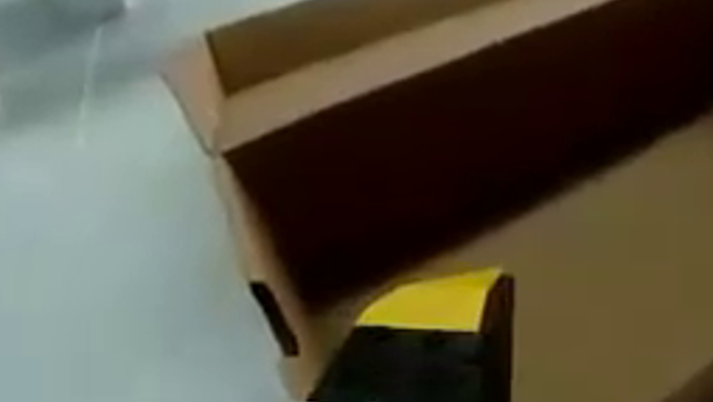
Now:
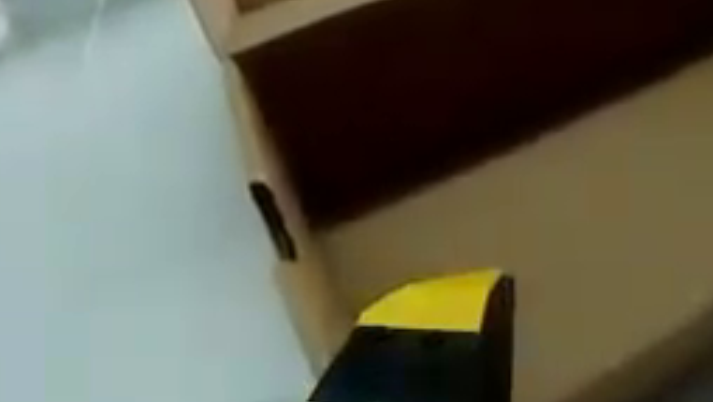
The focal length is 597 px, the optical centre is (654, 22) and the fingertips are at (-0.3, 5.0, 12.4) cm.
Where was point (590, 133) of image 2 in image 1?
[577, 207]
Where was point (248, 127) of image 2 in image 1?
[241, 223]
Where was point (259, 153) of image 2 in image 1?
[254, 249]
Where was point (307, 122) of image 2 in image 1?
[300, 212]
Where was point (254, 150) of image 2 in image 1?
[248, 246]
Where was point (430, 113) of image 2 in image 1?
[419, 196]
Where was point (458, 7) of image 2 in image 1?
[443, 91]
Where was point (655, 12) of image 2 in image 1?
[633, 85]
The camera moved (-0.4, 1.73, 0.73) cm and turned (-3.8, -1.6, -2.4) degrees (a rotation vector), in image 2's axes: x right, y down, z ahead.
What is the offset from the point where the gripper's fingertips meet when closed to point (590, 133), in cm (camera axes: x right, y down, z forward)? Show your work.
Match in image 1: (577, 207)
Lens distortion: too large to triangulate
Depth ≈ 28.0 cm
Right of the camera = (x − centre x) × depth ÷ focal length = (590 − 654) × 28.0 ÷ 597 = -3.0 cm
Down from the camera = (y − centre y) × depth ÷ focal length = (133 − 22) × 28.0 ÷ 597 = 5.2 cm
Offset = (right, down, depth) − fingertips = (-3.0, 5.2, 28.0) − (-0.3, 5.0, 12.4) = (-2.7, 0.2, 15.6) cm
Between the fingers? no
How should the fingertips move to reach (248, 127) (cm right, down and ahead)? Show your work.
Match in image 1: (241, 223)
Lens distortion: too large to triangulate
Depth ≈ 15.3 cm
Right of the camera ≈ -12.7 cm
Down from the camera ≈ 3.3 cm
Offset = (right, down, depth) − fingertips = (-12.7, 3.3, 15.3) − (-0.3, 5.0, 12.4) = (-12.4, -1.7, 2.9) cm
Between the fingers? no
